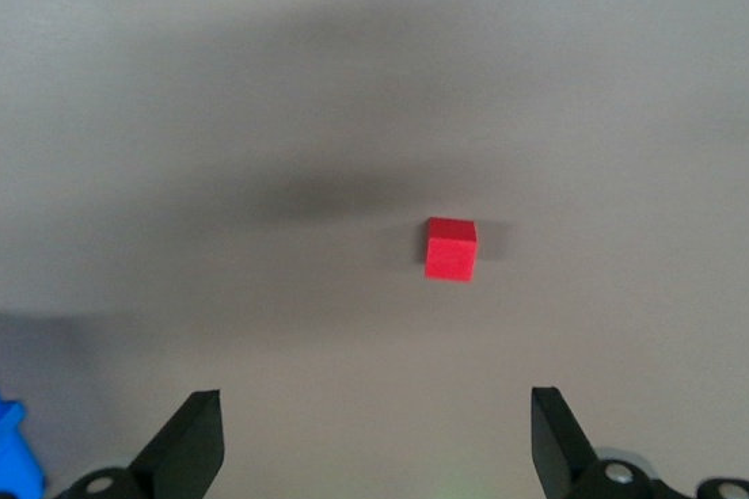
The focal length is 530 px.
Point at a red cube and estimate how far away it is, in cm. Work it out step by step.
Location: (452, 244)
Edges: (449, 280), (454, 220)
Apparent size = √((454 − 449)² + (280 − 220)²) = 60 px
True size ≈ 4.5 cm
Depth = focal length × true size / apparent size = 530 × 4.5 / 60 = 39.8 cm
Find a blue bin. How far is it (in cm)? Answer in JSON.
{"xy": [6, 465], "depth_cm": 51.0}
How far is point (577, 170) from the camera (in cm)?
38.7
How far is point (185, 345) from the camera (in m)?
0.475
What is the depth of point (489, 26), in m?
0.346
